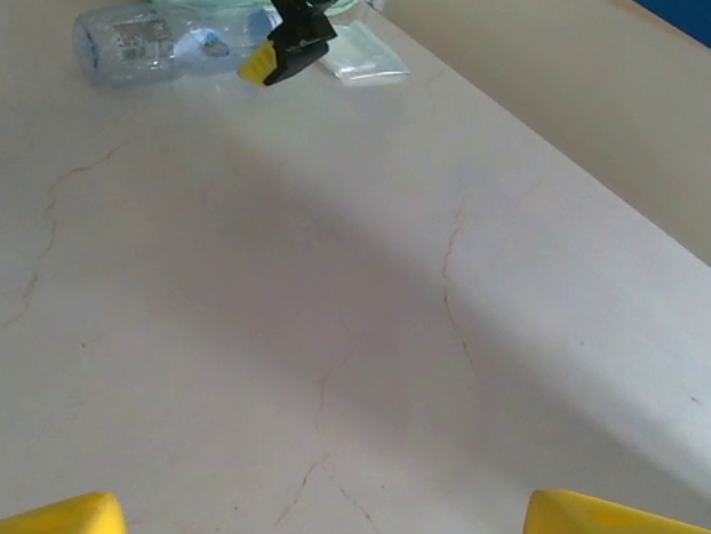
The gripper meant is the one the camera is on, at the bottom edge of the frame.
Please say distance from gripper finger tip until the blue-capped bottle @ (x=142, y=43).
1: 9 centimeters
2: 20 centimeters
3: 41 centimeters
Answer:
3
